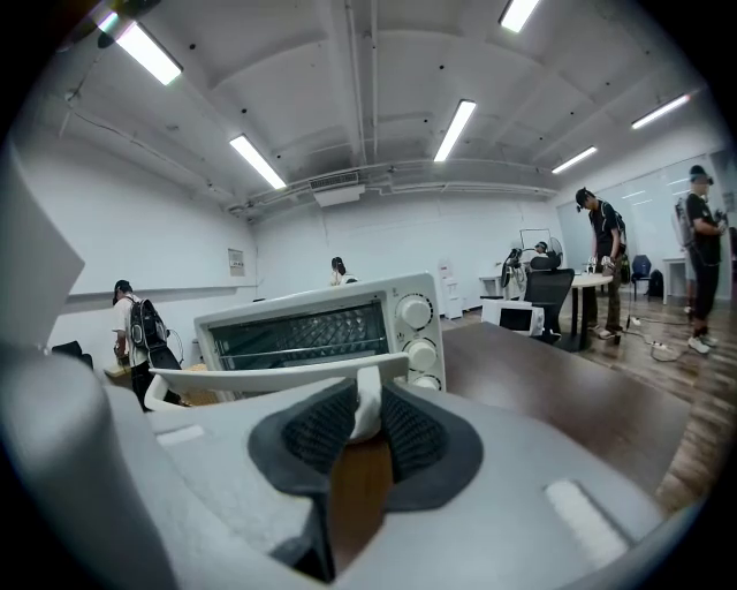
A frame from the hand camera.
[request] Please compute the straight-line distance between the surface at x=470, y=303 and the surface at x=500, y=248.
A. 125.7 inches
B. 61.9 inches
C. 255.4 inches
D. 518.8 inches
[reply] B. 61.9 inches
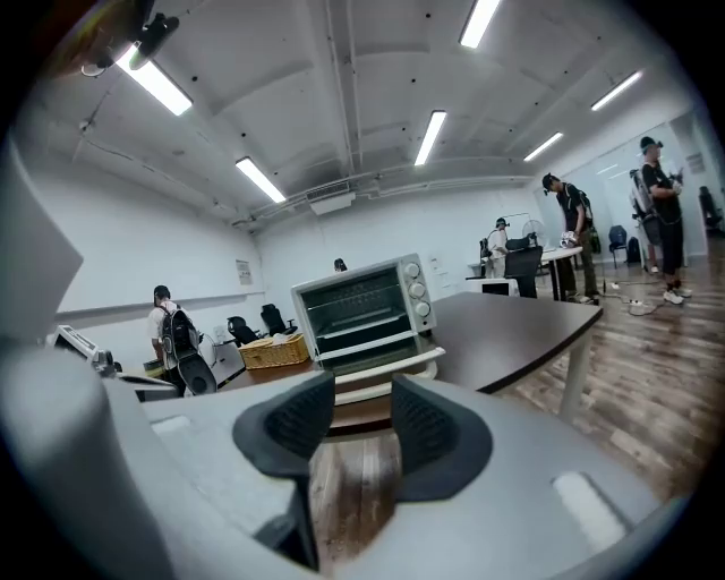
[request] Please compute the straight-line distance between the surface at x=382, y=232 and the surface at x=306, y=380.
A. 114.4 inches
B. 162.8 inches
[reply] B. 162.8 inches
